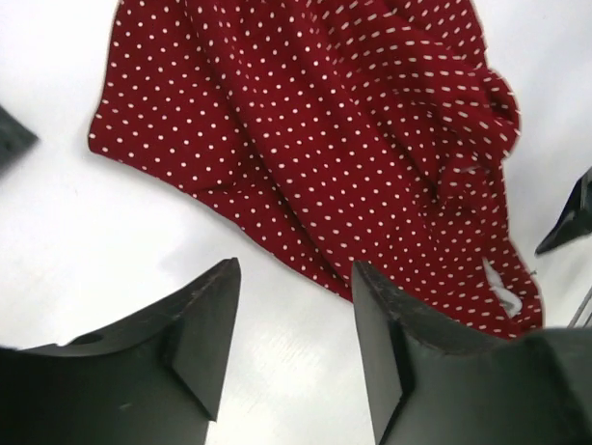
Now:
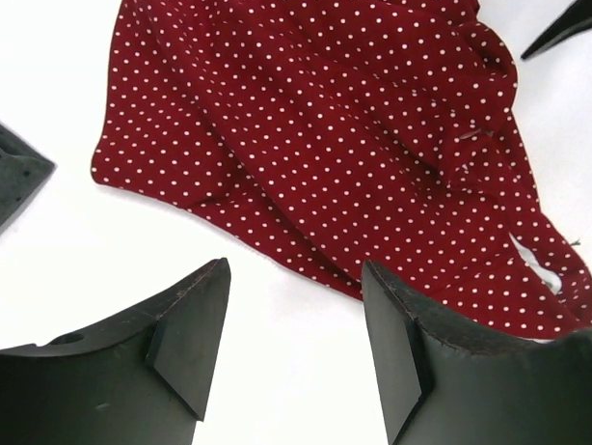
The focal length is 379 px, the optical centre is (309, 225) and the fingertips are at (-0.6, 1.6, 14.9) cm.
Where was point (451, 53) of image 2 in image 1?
[467, 91]
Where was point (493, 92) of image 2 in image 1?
[496, 134]
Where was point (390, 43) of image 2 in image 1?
[414, 67]
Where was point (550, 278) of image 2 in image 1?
[510, 300]
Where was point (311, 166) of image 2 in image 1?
[332, 167]
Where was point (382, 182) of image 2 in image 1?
[393, 194]
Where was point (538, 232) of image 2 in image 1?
[506, 259]
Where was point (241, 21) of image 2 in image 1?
[282, 5]
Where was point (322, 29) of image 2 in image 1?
[354, 37]
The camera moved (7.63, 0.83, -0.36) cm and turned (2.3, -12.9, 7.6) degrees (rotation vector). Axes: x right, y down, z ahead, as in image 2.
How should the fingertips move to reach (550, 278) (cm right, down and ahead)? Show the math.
In image 1: (510, 300)
Lens distortion: small
Without the rotation = (510, 300) rotated by (-2.3, 12.9, -7.6) degrees = (650, 292)
Shift in x = 650 − 550 = 100 px
Pixels from centre = 650 − 309 = 341 px
Depth = (focal length × move right − pixels from centre × move ahead) ÷ shift = (379 × 7.63 − 341 × (-0.36)) ÷ 100 = (2891.77 − (-122.76)) ÷ 100 = 3014.53 ÷ 100 = 30.1 cm
Right of the camera ≈ 19.4 cm
Down from the camera ≈ 4.3 cm
Offset = (right, down, depth) − fingertips = (19.4, 4.3, 30.1) − (-0.6, 1.6, 14.9) = (20.0, 2.7, 15.2) cm
Between the fingers? no
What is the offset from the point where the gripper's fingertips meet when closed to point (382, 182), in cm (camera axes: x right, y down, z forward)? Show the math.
In image 1: (393, 194)
Lens distortion: small
Without the rotation = (393, 194) rotated by (-2.3, 12.9, -7.6) degrees = (484, 190)
Shift in x = 484 − 382 = 102 px
Pixels from centre = 484 − 309 = 175 px
Depth = (focal length × move right − pixels from centre × move ahead) ÷ shift = (379 × 7.63 − 175 × (-0.36)) ÷ 102 = (2891.77 − (-63)) ÷ 102 = 2954.77 ÷ 102 = 29.0 cm
Right of the camera = (x − centre x) × depth ÷ focal length = (382 − 309) × 29.0 ÷ 379 = 5.6 cm
Down from the camera = (y − centre y) × depth ÷ focal length = (182 − 225) × 29.0 ÷ 379 = -3.3 cm
Offset = (right, down, depth) − fingertips = (5.6, -3.3, 29.0) − (-0.6, 1.6, 14.9) = (6.2, -4.9, 14.1) cm
Between the fingers? no
